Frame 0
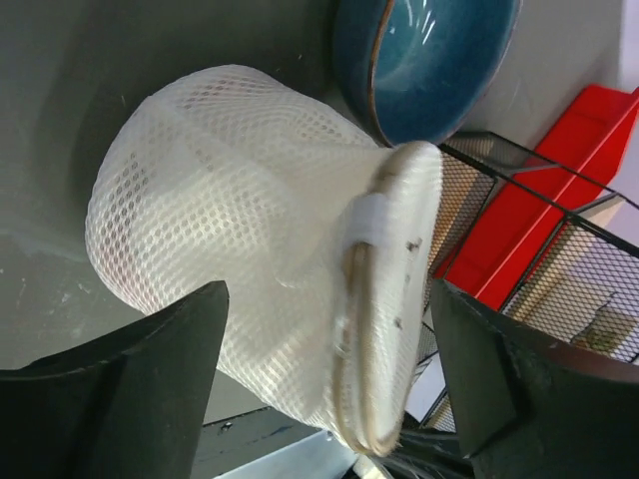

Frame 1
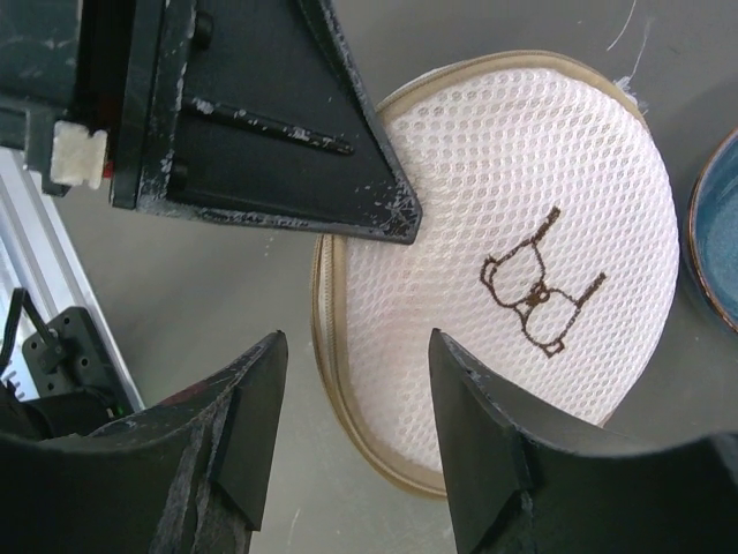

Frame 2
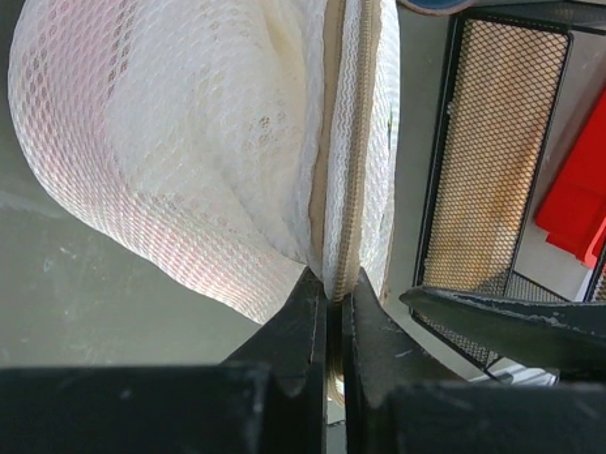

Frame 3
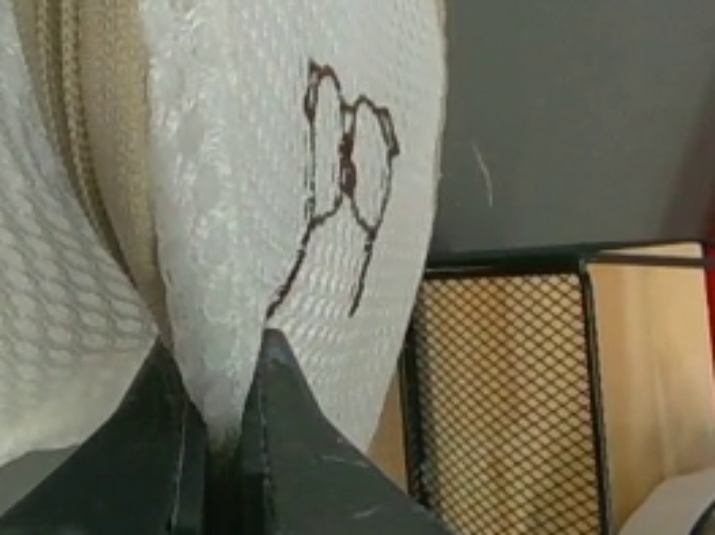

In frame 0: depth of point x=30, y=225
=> Close to 20.3 centimetres.
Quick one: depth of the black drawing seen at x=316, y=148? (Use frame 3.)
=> 15.6 centimetres, roughly.
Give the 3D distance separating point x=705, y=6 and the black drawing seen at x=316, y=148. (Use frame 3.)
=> Estimated: 66.7 centimetres.
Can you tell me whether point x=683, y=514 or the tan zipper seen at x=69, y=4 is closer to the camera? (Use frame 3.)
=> the tan zipper seen at x=69, y=4
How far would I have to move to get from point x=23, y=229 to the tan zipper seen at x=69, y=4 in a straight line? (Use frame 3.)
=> About 3.7 centimetres.
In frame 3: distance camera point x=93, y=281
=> Approximately 14.1 centimetres.
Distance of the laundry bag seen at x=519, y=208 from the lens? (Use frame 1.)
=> Close to 14.7 centimetres.
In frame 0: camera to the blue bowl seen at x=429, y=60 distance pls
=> Somewhere near 30.4 centimetres.
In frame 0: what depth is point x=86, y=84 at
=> It's 18.4 centimetres away.
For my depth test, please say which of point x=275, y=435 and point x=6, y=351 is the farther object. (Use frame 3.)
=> Point x=6, y=351 lies farther out.
